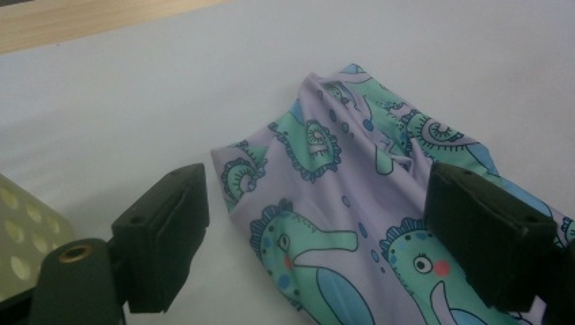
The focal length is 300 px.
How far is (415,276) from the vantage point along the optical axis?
0.155 meters

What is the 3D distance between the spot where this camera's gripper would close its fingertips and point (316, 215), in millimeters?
58

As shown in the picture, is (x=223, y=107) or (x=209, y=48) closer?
(x=223, y=107)

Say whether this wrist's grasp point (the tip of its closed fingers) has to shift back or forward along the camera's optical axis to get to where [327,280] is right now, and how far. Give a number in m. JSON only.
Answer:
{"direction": "forward", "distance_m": 0.033}

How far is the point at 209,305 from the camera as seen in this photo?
15.3 cm

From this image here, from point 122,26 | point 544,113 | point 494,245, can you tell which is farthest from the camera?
point 122,26

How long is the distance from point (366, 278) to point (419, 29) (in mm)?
258

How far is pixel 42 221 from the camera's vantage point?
0.134m

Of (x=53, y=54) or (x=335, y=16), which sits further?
(x=335, y=16)

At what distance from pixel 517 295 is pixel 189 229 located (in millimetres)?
80

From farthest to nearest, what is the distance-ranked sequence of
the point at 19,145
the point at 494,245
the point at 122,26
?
the point at 122,26
the point at 19,145
the point at 494,245

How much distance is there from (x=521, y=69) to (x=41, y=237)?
1.259ft

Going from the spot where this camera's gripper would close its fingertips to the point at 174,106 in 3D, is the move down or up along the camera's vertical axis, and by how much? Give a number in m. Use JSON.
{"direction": "up", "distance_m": 0.048}

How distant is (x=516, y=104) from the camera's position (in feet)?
0.836

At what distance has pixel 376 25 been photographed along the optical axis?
11.40 inches

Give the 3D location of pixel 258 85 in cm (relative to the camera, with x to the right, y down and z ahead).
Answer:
(-2.3, -6.1, 23.2)

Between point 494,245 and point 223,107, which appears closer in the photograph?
point 494,245

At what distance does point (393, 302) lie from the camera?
14.7cm

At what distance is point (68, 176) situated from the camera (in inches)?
7.04

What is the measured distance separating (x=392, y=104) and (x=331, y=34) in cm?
10.7

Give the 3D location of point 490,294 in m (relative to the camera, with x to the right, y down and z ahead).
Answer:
(0.046, 0.030, 0.066)

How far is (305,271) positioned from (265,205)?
43mm

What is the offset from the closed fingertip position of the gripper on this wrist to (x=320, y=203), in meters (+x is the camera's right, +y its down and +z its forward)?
(0.009, 0.016, 0.056)

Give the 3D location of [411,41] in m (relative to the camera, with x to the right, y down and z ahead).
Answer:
(0.120, -0.117, 0.283)

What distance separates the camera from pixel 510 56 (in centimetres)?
28.9

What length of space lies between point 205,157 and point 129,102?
7.3 centimetres

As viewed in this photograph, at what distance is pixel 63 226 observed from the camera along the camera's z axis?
0.154 m
